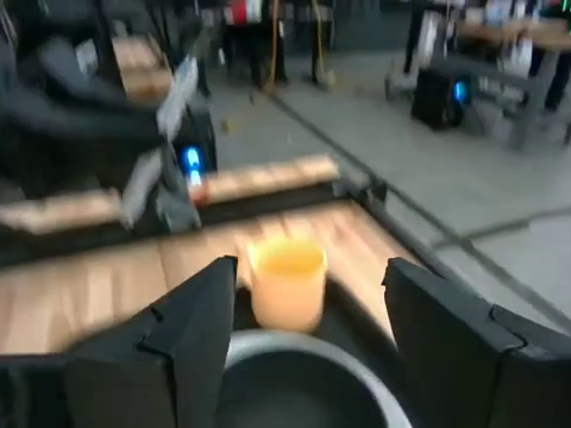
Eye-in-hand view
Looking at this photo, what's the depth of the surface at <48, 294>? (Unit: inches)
About 19.8 inches
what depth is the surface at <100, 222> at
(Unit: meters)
About 0.619 meters
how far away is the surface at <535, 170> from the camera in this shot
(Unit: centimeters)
About 282.3 centimeters
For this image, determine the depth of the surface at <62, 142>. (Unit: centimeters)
About 18.1 centimeters
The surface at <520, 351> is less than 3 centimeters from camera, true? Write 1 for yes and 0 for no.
0
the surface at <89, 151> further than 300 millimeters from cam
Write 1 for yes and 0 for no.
0
